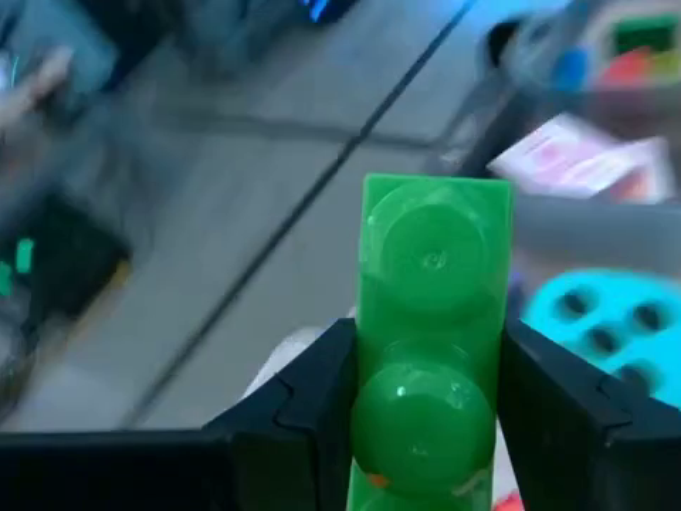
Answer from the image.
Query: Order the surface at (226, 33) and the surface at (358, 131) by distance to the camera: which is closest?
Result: The surface at (358, 131).
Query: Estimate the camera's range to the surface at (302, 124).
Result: Roughly 2.59m.
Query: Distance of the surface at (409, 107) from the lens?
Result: Roughly 2.17m.
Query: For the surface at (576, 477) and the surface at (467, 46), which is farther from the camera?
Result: The surface at (467, 46).
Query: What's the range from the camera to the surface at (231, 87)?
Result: Roughly 3.45m.
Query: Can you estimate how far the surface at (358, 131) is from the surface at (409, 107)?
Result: Roughly 0.27m.
